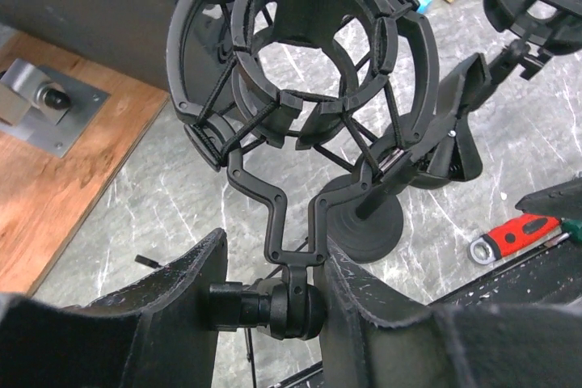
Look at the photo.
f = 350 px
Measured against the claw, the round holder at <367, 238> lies right.
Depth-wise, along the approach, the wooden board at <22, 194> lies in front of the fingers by 0.160 m.
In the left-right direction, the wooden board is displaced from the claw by 0.290 m left.
